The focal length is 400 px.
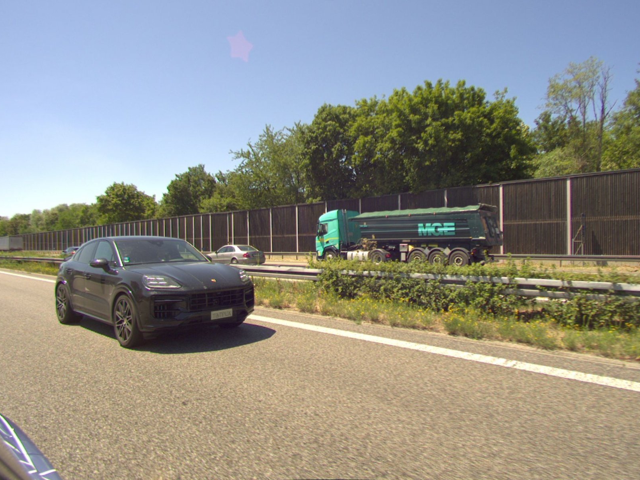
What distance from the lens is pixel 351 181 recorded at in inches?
1426

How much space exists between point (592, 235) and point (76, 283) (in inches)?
1014

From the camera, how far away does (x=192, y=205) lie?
54820 mm

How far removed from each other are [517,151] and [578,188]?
5.18m

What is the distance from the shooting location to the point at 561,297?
6513mm

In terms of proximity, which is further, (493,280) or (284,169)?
(284,169)

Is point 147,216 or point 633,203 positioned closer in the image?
point 633,203

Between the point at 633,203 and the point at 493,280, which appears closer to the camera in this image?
the point at 493,280

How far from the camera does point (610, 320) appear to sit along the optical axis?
6116 millimetres

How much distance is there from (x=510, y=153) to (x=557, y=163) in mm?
3659

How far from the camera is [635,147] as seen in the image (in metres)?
25.8

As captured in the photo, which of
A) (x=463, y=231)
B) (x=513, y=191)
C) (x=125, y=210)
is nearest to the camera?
(x=463, y=231)

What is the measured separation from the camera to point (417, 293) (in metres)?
8.22

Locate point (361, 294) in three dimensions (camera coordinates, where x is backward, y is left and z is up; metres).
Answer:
(-9.24, -0.96, -1.22)

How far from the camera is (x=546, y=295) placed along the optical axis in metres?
6.64

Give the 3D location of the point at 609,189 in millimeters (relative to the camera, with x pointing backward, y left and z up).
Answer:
(-22418, -16616, 2811)

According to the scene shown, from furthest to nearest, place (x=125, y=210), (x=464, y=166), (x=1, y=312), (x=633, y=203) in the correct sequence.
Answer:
(x=125, y=210)
(x=464, y=166)
(x=633, y=203)
(x=1, y=312)

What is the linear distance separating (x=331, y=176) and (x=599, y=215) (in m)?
21.2

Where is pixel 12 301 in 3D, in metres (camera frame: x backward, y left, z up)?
(-11.29, 8.51, -1.65)

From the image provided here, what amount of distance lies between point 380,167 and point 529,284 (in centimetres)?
2798

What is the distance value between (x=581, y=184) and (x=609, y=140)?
7043 mm

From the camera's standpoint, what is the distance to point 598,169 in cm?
2550

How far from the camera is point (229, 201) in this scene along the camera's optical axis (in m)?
51.9
